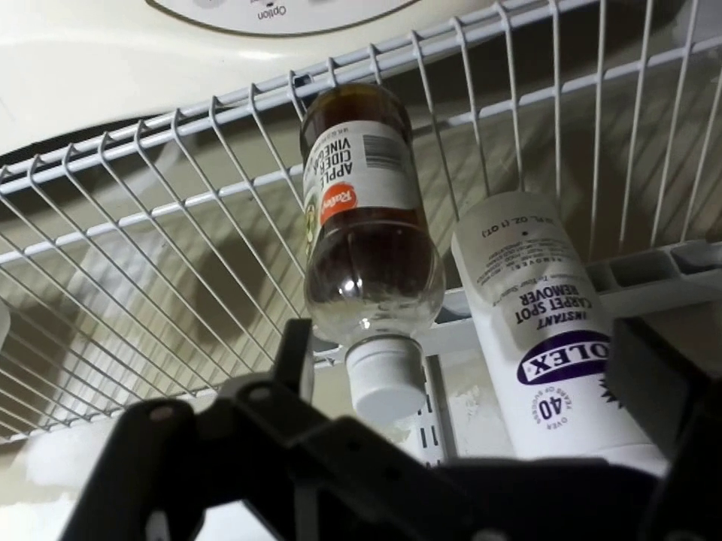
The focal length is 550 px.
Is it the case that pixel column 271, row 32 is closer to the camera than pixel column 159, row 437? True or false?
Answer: false
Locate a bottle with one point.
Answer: column 365, row 204
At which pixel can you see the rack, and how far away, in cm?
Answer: column 100, row 231, 37.8 cm
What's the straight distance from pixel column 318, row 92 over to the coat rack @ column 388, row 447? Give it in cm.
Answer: I can't see the coat rack here.
